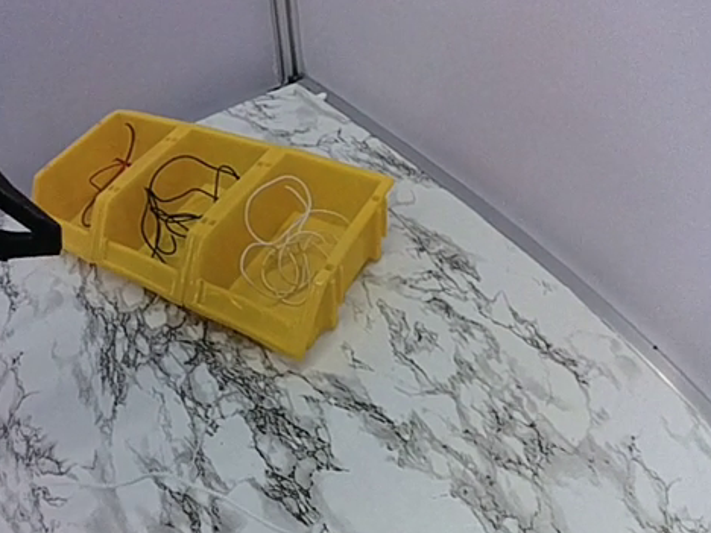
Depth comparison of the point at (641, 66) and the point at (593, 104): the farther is the point at (593, 104).
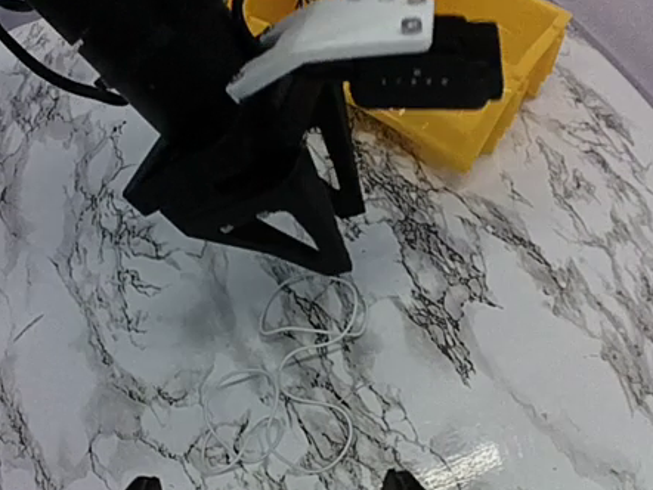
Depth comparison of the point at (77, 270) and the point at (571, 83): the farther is the point at (571, 83).
